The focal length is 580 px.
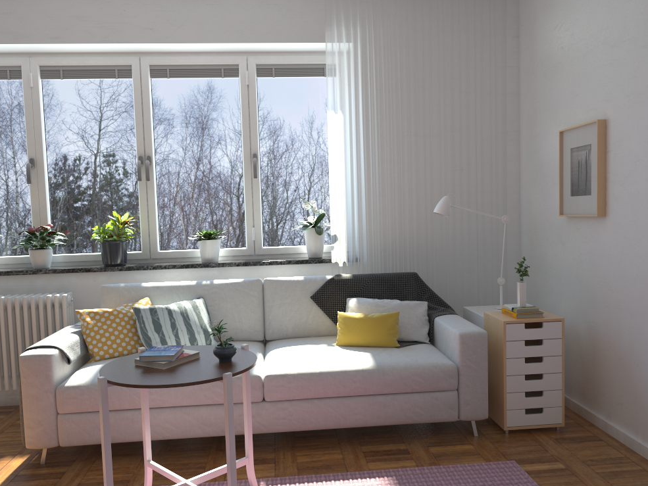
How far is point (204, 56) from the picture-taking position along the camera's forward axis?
13.9 feet

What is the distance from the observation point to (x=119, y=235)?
404 centimetres

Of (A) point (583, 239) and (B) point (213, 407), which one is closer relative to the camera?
(B) point (213, 407)

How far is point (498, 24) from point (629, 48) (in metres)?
1.37

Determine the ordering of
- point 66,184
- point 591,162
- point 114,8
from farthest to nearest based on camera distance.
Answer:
point 66,184 > point 114,8 > point 591,162

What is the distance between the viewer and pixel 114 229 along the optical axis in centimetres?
401

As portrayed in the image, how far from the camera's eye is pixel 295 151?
4.38 metres

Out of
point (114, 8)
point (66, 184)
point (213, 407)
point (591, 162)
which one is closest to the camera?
point (213, 407)

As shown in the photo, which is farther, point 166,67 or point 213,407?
point 166,67

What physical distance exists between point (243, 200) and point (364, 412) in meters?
1.94

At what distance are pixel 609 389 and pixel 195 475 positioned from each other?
2258 mm

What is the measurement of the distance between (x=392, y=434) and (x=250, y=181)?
208cm

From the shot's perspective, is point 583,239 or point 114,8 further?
point 114,8

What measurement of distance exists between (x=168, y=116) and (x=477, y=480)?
125 inches

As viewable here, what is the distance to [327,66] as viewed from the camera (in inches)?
160

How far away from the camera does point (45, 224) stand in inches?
166

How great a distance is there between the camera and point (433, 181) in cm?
417

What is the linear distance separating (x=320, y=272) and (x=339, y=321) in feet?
2.41

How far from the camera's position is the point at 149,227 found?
14.1ft

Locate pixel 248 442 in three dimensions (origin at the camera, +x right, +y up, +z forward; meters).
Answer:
(-0.34, -0.90, 2.60)

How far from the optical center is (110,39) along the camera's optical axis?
3.98 meters

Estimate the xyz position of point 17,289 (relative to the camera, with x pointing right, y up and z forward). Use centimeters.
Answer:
(-210, -32, 401)

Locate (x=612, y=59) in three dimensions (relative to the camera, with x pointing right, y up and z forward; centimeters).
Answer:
(152, 97, 309)
